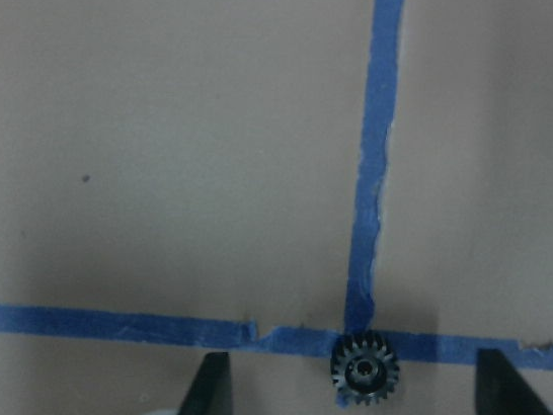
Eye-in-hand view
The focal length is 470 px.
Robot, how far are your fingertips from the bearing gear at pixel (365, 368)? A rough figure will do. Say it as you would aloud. eight millimetres
